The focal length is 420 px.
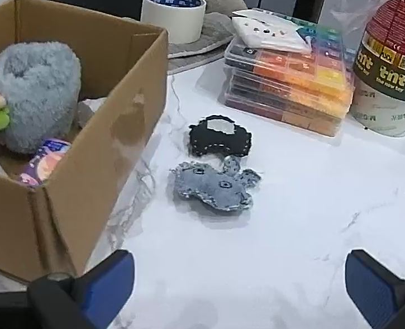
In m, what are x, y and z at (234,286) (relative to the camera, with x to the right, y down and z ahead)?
(0.020, 0.081, 0.266)

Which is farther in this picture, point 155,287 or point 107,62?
point 107,62

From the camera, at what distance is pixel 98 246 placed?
27.5cm

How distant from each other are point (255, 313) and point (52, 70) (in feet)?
0.735

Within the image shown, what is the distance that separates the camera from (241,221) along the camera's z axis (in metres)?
0.314

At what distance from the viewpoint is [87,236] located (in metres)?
0.233

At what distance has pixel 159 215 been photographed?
30.7 cm

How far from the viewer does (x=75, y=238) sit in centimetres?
21.6

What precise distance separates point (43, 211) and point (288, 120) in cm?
30.7

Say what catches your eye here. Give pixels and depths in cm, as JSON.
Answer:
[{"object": "fluffy grey-blue plush", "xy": [35, 87], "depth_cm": 28.4}, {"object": "blue denim patch toy", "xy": [215, 184], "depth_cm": 31.0}, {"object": "black stitched toy", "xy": [219, 138], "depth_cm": 36.6}, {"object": "open cardboard box", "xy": [35, 226], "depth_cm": 18.3}, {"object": "marble table", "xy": [303, 209], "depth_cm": 33.5}]

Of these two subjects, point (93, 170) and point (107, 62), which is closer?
point (93, 170)

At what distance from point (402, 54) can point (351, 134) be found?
0.107 m

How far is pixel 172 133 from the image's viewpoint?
1.279 ft

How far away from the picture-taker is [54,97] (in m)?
0.292

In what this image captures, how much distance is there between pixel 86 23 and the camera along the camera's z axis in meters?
0.334

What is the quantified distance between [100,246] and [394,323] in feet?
0.760

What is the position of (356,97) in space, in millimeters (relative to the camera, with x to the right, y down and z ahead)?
(179, -79, 460)

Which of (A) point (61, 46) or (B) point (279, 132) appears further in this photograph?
(B) point (279, 132)
